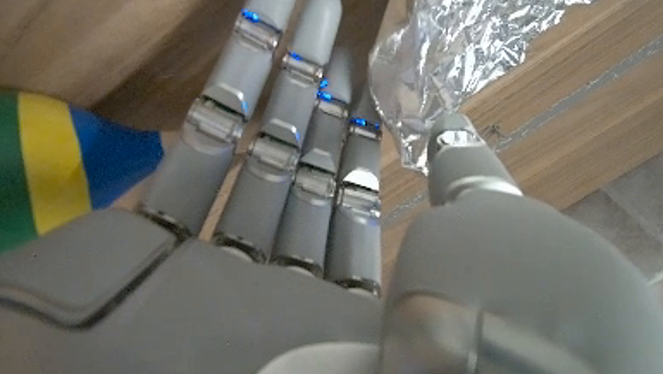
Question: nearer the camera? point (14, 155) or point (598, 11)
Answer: point (14, 155)

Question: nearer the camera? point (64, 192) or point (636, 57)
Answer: point (64, 192)

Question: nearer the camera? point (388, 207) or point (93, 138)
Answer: point (93, 138)

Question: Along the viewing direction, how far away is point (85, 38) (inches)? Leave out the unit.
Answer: 5.6

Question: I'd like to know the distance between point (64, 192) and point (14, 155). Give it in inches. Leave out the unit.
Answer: 0.7

